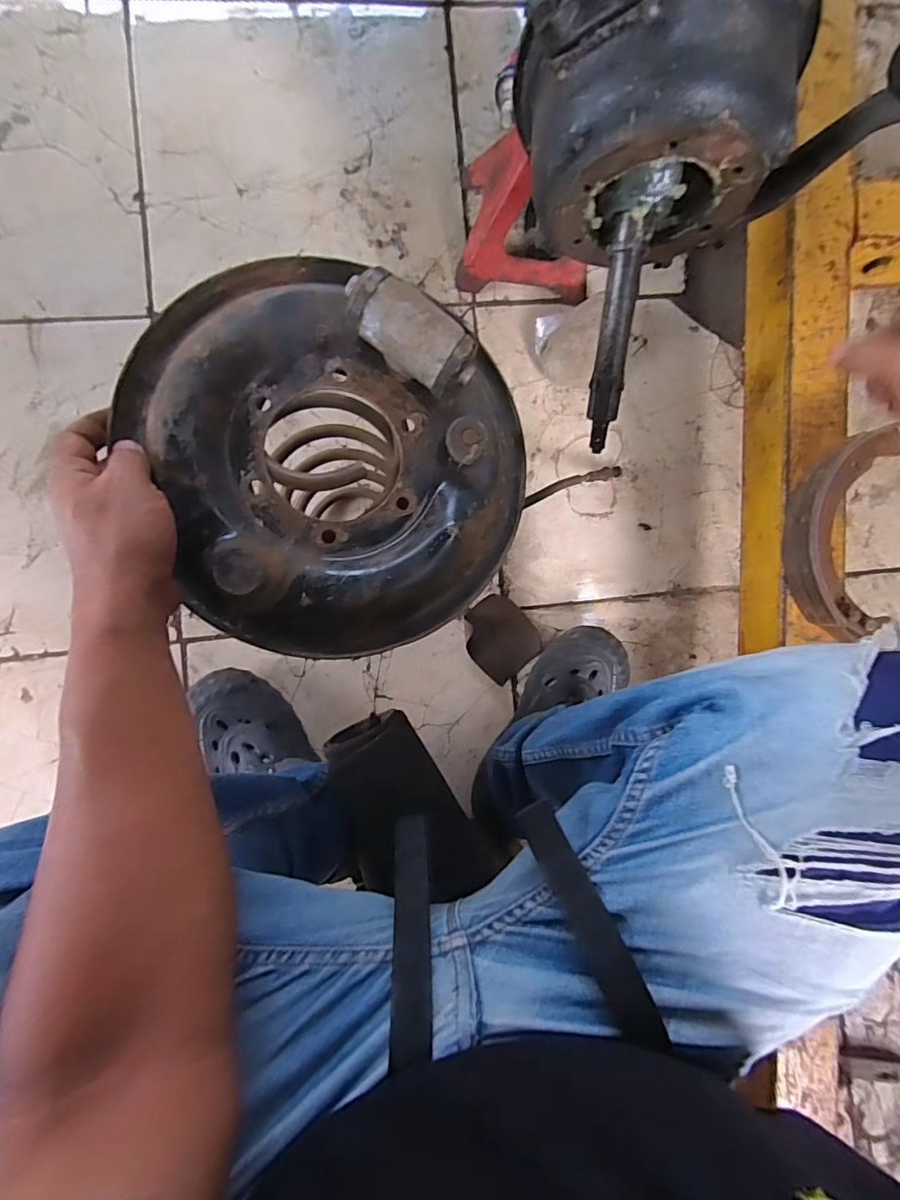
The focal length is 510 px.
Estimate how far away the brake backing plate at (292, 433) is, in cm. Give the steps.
Endpoints: (110, 440), (523, 440)
Actual size ≈ 27.9 cm
Apparent size = 523 - 110 = 413 px
Distance = focal length * actual size / apparent size = 510 * 27.9 / 413 = 34.5 cm
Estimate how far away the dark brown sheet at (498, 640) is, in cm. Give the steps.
Endpoints: (470, 609), (526, 665)
Actual size ≈ 10.4 cm
Apparent size = sqrt((526 - 470)^2 + (665 - 609)^2) = 79 px
Distance = focal length * actual size / apparent size = 510 * 10.4 / 79 = 67.1 cm
